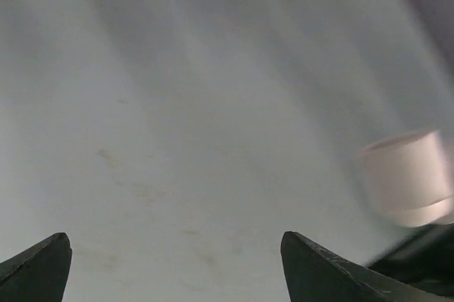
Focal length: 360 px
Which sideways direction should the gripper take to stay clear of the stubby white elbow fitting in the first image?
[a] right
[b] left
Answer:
[b]
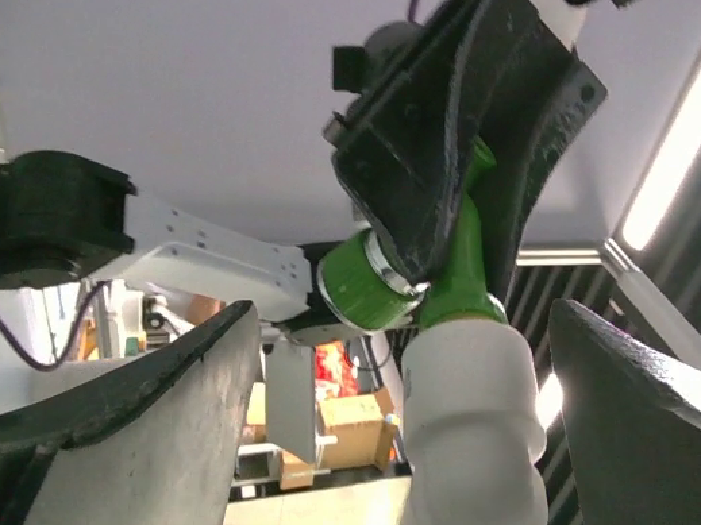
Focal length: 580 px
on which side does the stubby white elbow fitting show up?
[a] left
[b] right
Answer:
[b]
